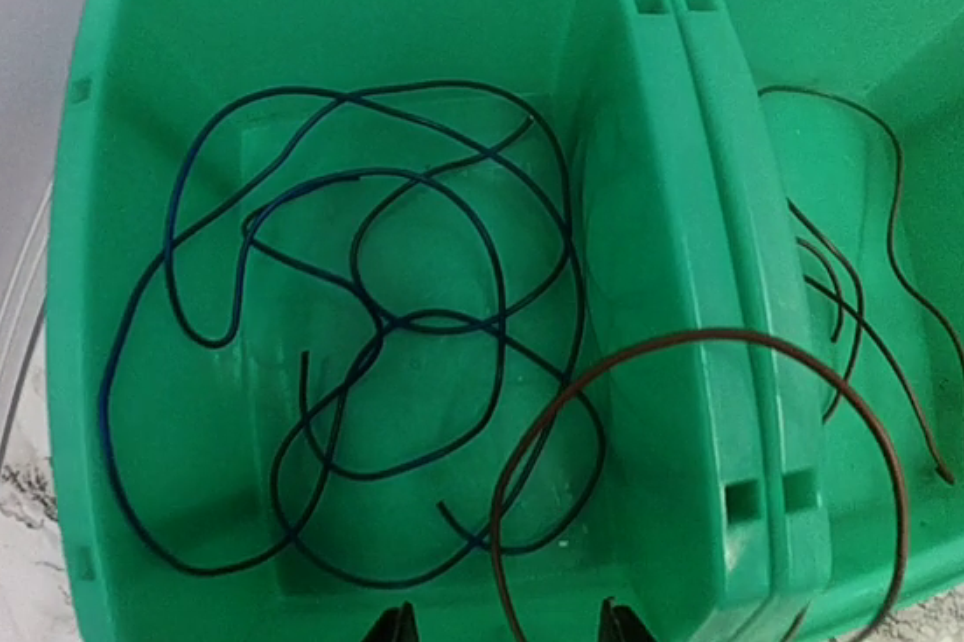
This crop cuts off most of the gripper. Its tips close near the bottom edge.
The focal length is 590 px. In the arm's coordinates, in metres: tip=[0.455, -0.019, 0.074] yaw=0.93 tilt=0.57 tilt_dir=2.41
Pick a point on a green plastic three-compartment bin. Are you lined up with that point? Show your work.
Green plastic three-compartment bin: pixel (641, 18)
Spot straight below the gripper: (500, 584)
Offset right in the image ~ 0.026 m
Offset up in the image ~ 0.108 m
Image right, in the arm's axes = (cos(yaw), sin(yaw)) = (cos(0.93), sin(0.93)) = (0.598, 0.802)
Image up, in the arm's axes = (-sin(yaw), cos(yaw)) = (-0.802, 0.598)
Move = offset right * image right + offset up * image up = 0.026 * (0.598, 0.802) + 0.108 * (-0.802, 0.598) = (-0.071, 0.085) m
Target = tip + move = (0.455, -0.019) + (-0.071, 0.085) = (0.384, 0.066) m
Length of the move = sqrt((-0.071)**2 + 0.085**2) = 0.111 m
Lined up (within 0.02 m)? 0.111 >= 0.02, so no
